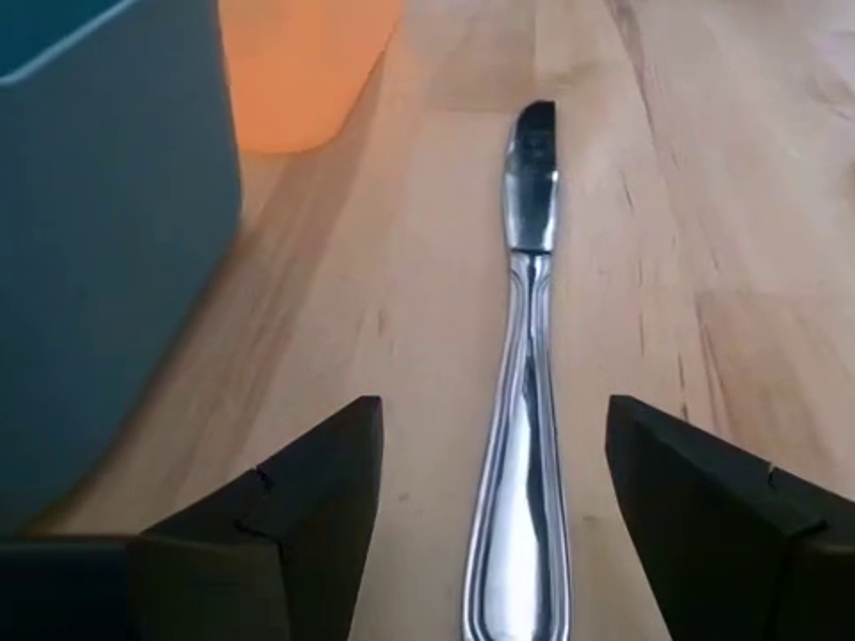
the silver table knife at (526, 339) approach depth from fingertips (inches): 1.7
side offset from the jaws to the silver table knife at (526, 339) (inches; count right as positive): +0.4
